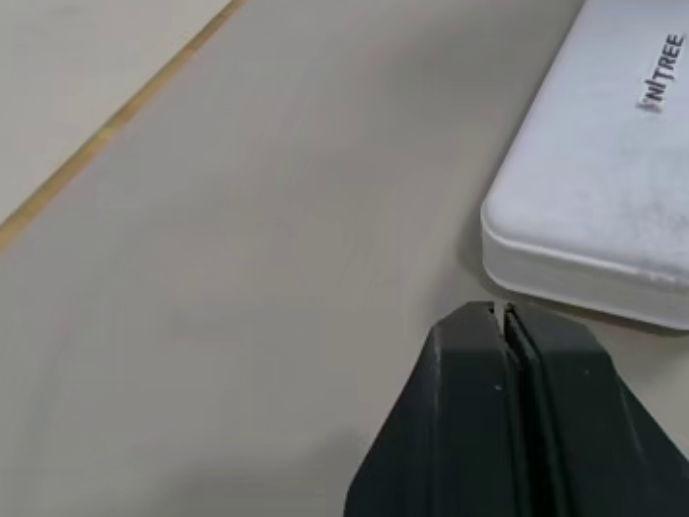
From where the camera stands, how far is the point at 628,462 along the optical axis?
0.062m

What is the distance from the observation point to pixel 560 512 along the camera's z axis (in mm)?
59

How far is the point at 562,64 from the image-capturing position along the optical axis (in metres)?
0.274

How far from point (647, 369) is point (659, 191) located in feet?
0.174

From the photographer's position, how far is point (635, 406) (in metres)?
0.067

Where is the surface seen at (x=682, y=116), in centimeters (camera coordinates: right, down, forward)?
(11.2, -4.8, 24.2)

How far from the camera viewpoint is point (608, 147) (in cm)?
23.7

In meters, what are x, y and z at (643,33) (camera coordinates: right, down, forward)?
(0.115, -0.087, 0.283)

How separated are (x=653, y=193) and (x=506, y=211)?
0.144 ft

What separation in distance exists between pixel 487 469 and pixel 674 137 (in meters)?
0.205

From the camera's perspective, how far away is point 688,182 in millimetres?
218

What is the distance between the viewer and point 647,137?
23.8 centimetres

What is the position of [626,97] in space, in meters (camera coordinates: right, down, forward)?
(0.097, -0.056, 0.256)

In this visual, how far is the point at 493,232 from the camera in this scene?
8.81 inches

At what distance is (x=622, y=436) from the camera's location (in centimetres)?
6.4

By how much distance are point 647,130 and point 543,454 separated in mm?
203
